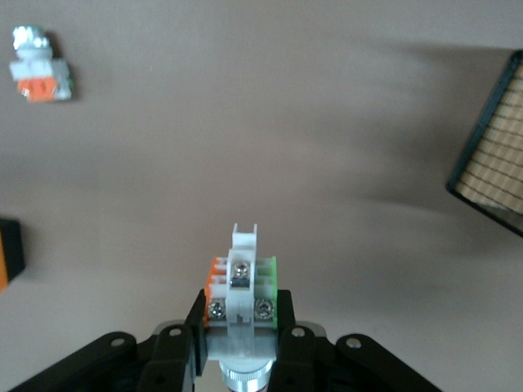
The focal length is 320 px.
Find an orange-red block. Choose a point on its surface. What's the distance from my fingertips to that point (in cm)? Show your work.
Where the fingertips would meet: at (244, 319), depth ≈ 16.4 cm
Orange-red block: at (40, 69), depth ≈ 29.1 cm
Forward = object depth - fingertip depth = 29.1 - 16.4 = 12.7 cm
Right of the fingertips ≈ -19.7 cm
Down from the fingertips ≈ -18.3 cm
Total distance = √(forward² + right² + down²) = √(12.7² + (-19.7)² + (-18.3)²) = 29.7 cm
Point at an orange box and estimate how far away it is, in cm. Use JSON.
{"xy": [4, 260], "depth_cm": 36.6}
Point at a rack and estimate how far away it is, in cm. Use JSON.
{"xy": [490, 171], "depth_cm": 32.7}
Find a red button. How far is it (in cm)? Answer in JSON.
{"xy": [243, 286], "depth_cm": 12.5}
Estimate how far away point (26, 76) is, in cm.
29.2
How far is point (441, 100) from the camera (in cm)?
33.5
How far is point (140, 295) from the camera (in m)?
0.425
